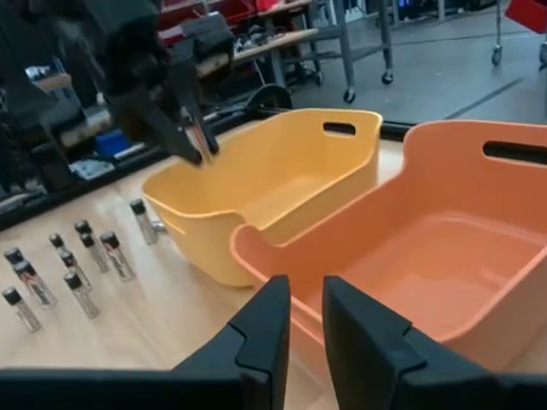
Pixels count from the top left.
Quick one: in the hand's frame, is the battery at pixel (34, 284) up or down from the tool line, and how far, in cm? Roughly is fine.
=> 12 cm down
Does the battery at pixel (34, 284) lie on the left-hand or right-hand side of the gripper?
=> left
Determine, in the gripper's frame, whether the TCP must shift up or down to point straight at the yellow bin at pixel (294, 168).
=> down
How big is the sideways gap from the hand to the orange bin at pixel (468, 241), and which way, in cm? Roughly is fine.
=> 14 cm right
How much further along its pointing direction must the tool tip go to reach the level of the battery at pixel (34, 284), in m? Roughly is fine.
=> 0.21 m
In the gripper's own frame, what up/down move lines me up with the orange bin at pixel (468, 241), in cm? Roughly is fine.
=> 6 cm down
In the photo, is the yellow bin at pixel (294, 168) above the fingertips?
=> yes
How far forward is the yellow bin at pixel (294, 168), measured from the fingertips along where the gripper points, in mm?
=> 343 mm
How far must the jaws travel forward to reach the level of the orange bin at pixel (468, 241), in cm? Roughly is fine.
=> 17 cm
